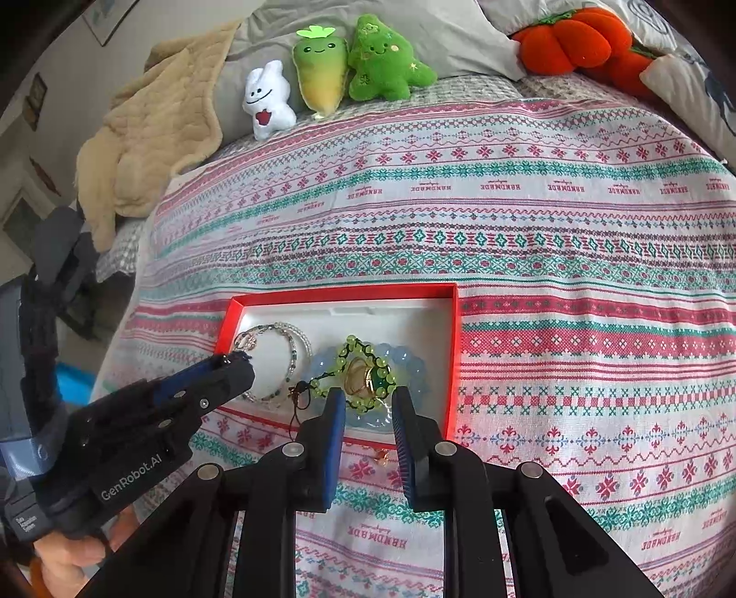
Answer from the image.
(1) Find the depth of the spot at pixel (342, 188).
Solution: 30.0 cm
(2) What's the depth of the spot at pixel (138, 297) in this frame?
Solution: 39.6 cm
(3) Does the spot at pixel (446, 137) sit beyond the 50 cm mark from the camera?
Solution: No
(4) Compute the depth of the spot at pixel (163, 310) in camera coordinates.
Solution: 35.1 cm
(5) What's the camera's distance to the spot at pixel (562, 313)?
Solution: 16.8 cm
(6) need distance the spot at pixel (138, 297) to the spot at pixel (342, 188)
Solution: 42.3 cm
